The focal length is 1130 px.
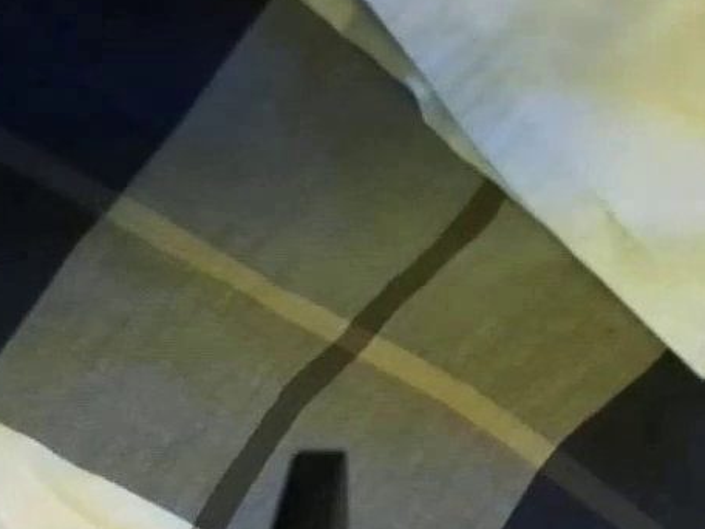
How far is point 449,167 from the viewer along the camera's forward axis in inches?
11.90

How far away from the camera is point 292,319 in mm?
317

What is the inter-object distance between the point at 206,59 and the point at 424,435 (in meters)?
0.125

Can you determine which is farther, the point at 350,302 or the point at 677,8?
the point at 350,302

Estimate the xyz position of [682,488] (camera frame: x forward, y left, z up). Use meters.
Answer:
(0.347, -0.104, -0.070)

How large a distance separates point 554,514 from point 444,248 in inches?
3.80

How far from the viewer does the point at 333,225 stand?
0.306 meters

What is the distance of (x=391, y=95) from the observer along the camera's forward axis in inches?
11.47

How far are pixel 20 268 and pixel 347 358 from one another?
3.55 inches

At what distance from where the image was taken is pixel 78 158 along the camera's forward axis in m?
0.292

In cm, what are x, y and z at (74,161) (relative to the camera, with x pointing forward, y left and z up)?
(29.2, 6.9, 2.5)

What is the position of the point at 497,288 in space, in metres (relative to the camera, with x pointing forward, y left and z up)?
(0.319, -0.041, -0.007)

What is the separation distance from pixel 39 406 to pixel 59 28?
0.345 feet

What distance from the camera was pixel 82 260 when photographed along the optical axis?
304mm

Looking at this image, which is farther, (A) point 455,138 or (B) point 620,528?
(B) point 620,528

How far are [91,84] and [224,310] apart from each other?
2.71 inches

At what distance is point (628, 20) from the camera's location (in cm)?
28.1

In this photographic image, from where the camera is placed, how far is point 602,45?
28.4 centimetres

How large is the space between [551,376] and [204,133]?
12.2cm

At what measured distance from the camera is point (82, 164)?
0.960 feet
